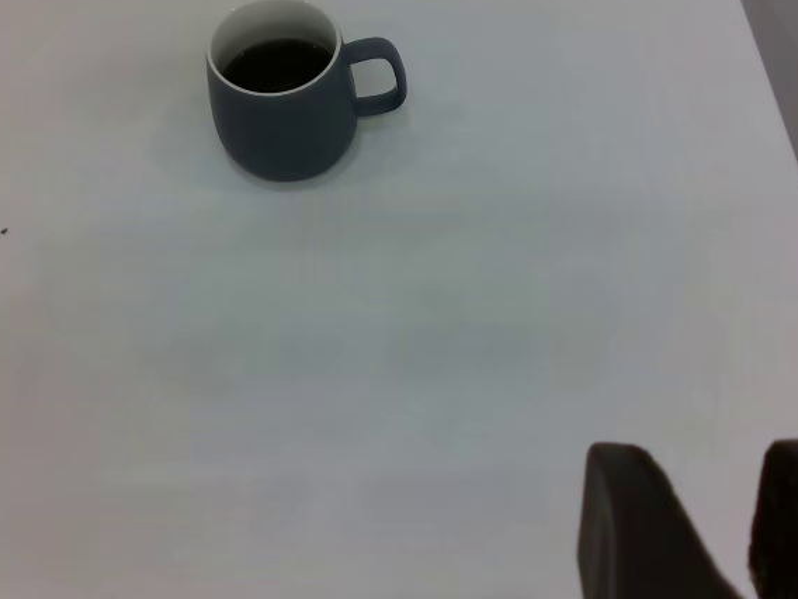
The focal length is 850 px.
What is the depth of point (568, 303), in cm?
52.4
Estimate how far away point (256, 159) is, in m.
0.56
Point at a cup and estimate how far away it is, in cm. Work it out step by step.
Position in the image: (277, 123)
Edges: (233, 13), (350, 143)
Span in the image = √((350 − 233)² + (143 − 13)²) = 175 px
Actual span ≈ 11.3 cm
Depth = focal length × actual span ÷ span in the image = 850 × 11.3 ÷ 175 = 54.9 cm
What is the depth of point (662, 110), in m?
0.59
